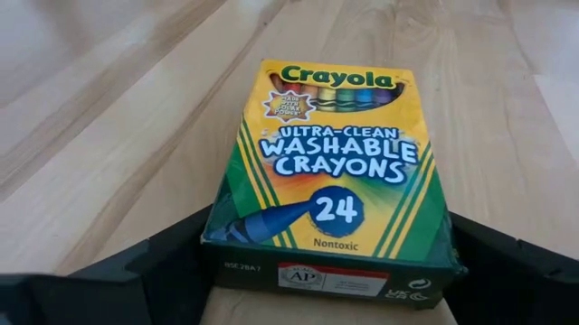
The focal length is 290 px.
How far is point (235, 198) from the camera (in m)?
0.081
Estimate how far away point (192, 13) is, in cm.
19.9
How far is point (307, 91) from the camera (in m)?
0.109
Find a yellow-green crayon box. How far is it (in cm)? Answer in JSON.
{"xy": [328, 225], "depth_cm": 7.6}
